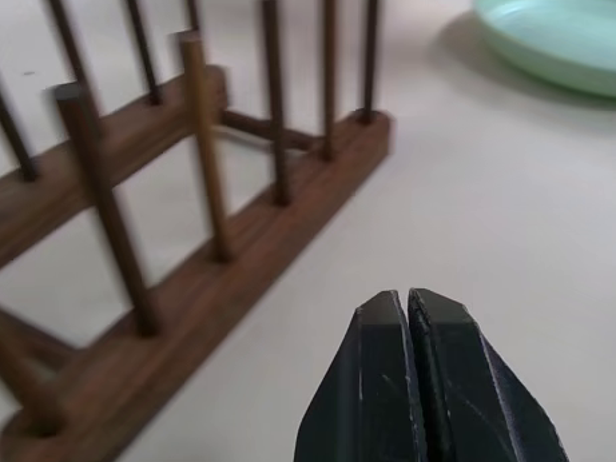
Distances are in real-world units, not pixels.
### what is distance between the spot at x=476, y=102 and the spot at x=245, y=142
14.0 cm or so.

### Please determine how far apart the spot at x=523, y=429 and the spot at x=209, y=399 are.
Looks like 12.6 cm.

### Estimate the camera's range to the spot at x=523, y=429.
Approximately 6.2 cm.

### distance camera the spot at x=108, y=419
Roughly 14.2 cm from the viewpoint.

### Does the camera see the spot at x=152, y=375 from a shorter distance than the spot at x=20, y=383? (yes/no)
No.

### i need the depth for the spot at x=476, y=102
It's about 31.0 cm away.

